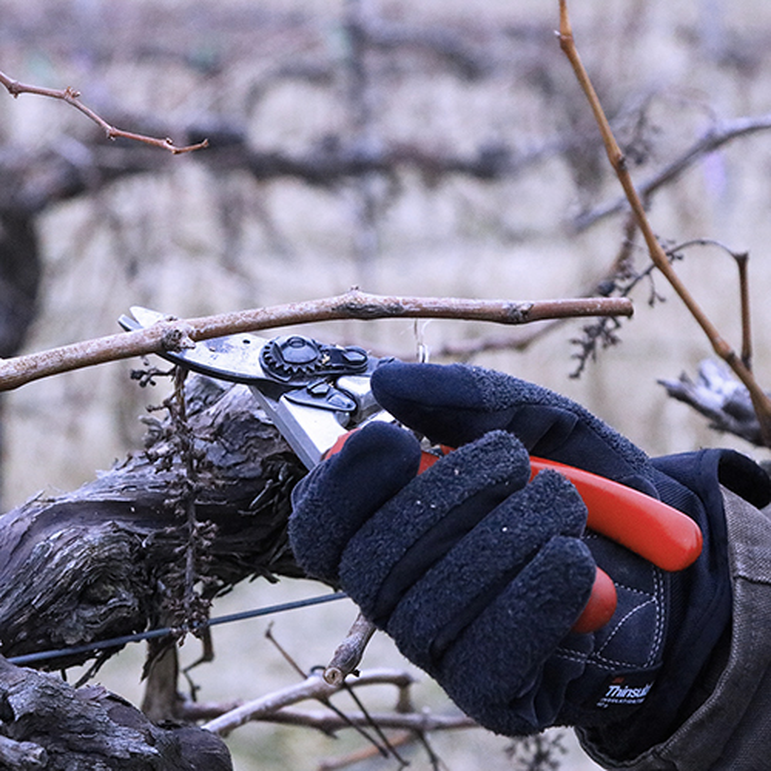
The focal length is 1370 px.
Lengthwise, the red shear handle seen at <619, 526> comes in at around 11.9 centimeters.
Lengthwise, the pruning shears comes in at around 22.0 centimeters.
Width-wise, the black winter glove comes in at 12.5 centimeters.
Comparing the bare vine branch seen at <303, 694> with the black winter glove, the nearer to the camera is the black winter glove.
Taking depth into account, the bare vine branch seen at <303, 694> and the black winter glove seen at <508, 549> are 22.2 centimeters apart.
